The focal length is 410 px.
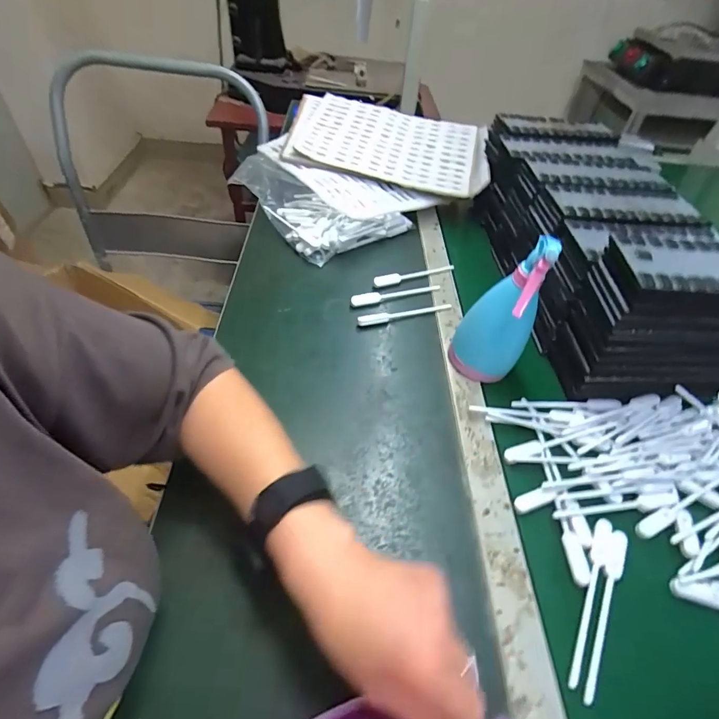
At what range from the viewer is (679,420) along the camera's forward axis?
0.488 m

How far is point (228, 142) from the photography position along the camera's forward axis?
1.250 m

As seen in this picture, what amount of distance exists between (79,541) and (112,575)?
0.033m

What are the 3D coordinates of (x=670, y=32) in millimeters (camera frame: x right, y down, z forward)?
(1179, -1240, 1487)

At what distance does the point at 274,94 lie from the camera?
46.15 inches

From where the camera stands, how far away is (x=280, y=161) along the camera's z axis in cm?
72.2

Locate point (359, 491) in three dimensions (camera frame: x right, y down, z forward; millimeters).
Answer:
(1, 131, 418)

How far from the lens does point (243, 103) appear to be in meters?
1.197

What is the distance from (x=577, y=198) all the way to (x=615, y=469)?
344 mm

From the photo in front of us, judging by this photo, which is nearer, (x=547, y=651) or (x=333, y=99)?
(x=547, y=651)

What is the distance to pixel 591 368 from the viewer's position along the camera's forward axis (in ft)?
1.522

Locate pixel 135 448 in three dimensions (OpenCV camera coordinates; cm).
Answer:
(-17.4, 6.9, 33.2)

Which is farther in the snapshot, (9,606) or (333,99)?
(333,99)

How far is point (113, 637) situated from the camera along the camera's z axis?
0.267 metres

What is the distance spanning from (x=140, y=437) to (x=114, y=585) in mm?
101

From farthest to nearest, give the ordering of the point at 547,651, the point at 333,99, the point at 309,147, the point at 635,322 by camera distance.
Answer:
the point at 333,99 > the point at 309,147 > the point at 635,322 > the point at 547,651

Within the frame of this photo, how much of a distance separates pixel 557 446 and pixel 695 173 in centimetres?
115.0

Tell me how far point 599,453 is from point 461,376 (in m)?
0.172

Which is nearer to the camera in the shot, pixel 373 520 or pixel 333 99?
pixel 373 520

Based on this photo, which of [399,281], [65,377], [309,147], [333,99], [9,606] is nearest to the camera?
[9,606]

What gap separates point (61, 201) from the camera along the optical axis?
1768 millimetres

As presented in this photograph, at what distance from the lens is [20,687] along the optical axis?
0.212 metres

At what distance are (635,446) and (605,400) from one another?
0.219 feet
